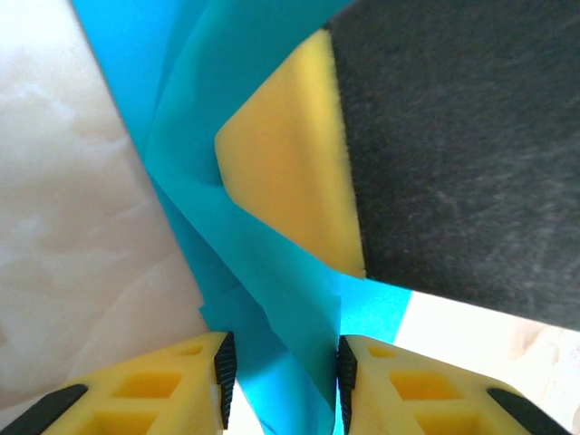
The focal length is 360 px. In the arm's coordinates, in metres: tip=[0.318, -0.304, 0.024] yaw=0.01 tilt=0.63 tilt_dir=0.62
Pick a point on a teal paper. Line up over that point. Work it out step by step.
Teal paper: at (182, 62)
Spot straight below the gripper: (275, 341)
Offset right in the image ≈ -0.024 m
Offset up in the image ≈ 0.070 m
Image right, in the arm's axes = (cos(yaw), sin(yaw)) = (cos(0.01), sin(0.01)) = (1.000, 0.010)
Image up, in the arm's axes = (-sin(yaw), cos(yaw)) = (-0.010, 1.000)
Move = offset right · image right + offset up · image up = -0.024 · (1.000, 0.010) + 0.070 · (-0.010, 1.000) = (-0.025, 0.070) m
Target = tip + move = (0.318, -0.304) + (-0.025, 0.070) = (0.293, -0.234) m
Distance to move = √((-0.025)² + 0.070²) = 0.074 m
Lined up before the move (within 0.02 m)? 0.074 ≥ 0.02, so no
